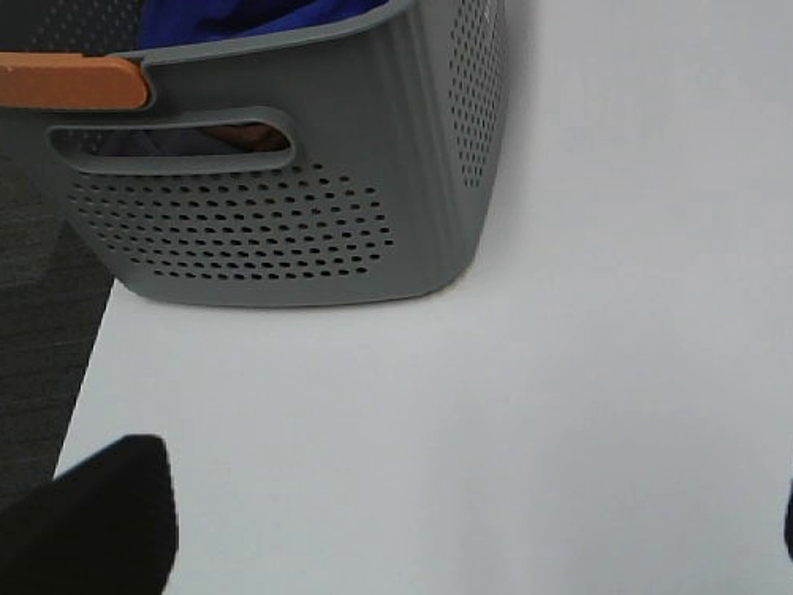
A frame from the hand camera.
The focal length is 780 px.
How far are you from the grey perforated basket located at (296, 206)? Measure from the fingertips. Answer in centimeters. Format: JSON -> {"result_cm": 30.1}
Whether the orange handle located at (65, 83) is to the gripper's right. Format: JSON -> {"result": false}
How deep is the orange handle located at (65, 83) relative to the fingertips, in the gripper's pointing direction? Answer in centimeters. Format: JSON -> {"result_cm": 24.1}
